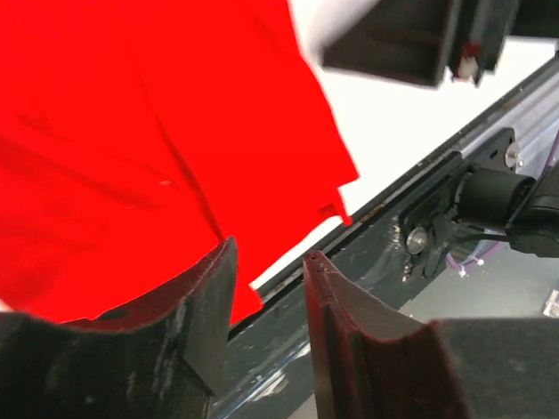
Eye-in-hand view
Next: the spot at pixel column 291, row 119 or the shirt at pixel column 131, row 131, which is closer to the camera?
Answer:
the shirt at pixel column 131, row 131
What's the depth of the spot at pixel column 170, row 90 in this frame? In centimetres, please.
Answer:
20.0 cm
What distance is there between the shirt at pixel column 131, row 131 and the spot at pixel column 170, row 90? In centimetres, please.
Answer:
3.2 cm
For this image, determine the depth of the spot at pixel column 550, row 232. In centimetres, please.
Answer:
28.1 cm
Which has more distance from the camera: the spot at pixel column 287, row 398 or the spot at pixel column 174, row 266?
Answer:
the spot at pixel column 287, row 398
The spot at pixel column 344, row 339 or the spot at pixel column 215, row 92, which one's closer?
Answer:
the spot at pixel column 344, row 339
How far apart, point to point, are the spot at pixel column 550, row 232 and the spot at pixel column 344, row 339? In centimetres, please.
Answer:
30.0 cm
